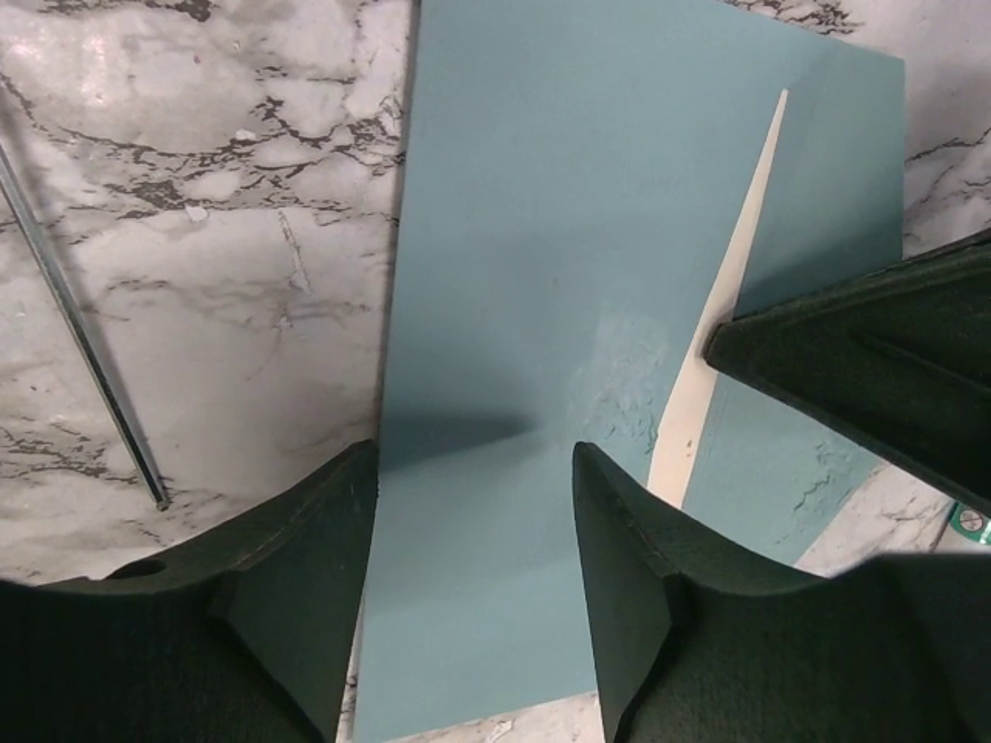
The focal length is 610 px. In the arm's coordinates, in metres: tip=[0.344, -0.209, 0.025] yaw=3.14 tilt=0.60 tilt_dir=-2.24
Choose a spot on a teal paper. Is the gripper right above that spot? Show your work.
Teal paper: pixel (586, 132)
Where the gripper would land: (457, 434)
Offset right in the image ≈ 0.033 m
Offset up in the image ≈ 0.073 m
Image right, in the arm's axes = (cos(yaw), sin(yaw)) = (cos(3.14), sin(3.14)) = (-1.000, 0.002)
Image up, in the arm's axes = (-sin(yaw), cos(yaw)) = (-0.002, -1.000)
Move = offset right × image right + offset up × image up = 0.033 × (-1.000, 0.002) + 0.073 × (-0.002, -1.000) = (-0.033, -0.073) m
Goal = tip + move = (0.344, -0.209) + (-0.033, -0.073) = (0.311, -0.282) m
Length of the move = √((-0.033)² + (-0.073)²) = 0.080 m
Lined up (within 0.02 m)? 0.080 ≥ 0.02, so no
